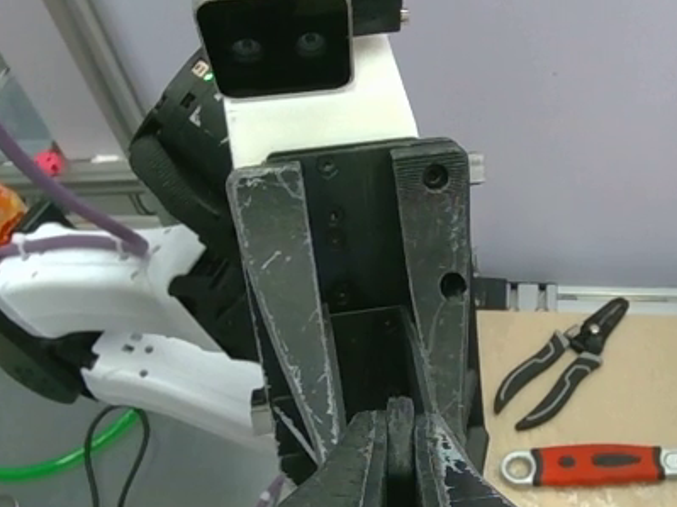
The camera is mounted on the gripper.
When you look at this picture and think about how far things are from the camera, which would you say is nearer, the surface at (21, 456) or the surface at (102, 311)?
The surface at (102, 311)

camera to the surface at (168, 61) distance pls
26.0 inches

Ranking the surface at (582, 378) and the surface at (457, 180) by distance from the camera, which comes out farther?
The surface at (582, 378)

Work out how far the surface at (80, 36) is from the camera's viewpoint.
25.0 inches

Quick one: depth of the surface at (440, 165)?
8.5 inches

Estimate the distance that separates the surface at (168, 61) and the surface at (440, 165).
19.5 inches

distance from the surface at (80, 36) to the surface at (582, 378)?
20.5 inches

